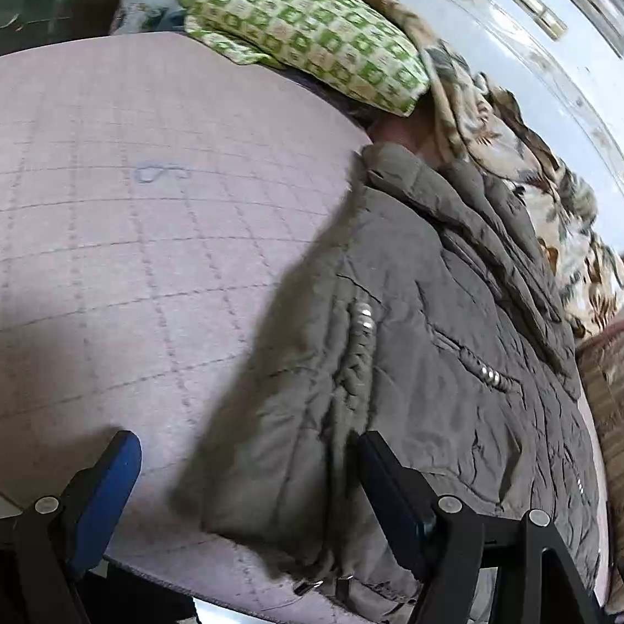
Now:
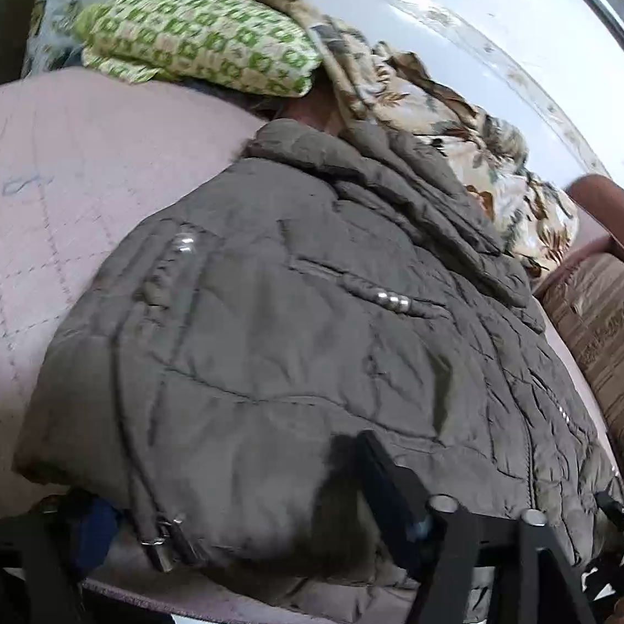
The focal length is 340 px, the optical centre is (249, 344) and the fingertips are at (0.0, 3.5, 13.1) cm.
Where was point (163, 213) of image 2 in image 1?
[331, 262]
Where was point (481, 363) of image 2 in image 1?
[536, 438]
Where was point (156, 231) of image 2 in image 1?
[337, 293]
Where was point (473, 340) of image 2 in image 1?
[533, 415]
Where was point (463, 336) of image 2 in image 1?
[527, 411]
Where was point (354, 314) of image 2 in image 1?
[468, 391]
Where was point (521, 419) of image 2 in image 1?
[552, 492]
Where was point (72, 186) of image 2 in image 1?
[213, 188]
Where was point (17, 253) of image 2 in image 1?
[173, 267]
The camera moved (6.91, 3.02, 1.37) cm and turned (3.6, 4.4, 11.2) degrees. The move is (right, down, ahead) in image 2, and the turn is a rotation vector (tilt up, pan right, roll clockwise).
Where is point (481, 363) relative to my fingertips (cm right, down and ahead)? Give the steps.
Same point in image 1: (536, 438)
Lens distortion: too large to triangulate
Depth ≈ 19.6 cm
Right of the camera ≈ 16.2 cm
Down from the camera ≈ 1.3 cm
Offset = (right, down, depth) - fingertips = (16.2, 1.3, 19.6) - (0.0, 3.5, 13.1) = (16.2, -2.2, 6.5) cm
Between the fingers? no
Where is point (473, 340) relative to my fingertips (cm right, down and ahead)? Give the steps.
Same point in image 1: (533, 415)
Lens distortion: too large to triangulate
Depth ≈ 21.2 cm
Right of the camera ≈ 16.7 cm
Down from the camera ≈ -0.3 cm
Offset = (right, down, depth) - fingertips = (16.7, -0.3, 21.2) - (0.0, 3.5, 13.1) = (16.7, -3.8, 8.1) cm
Between the fingers? no
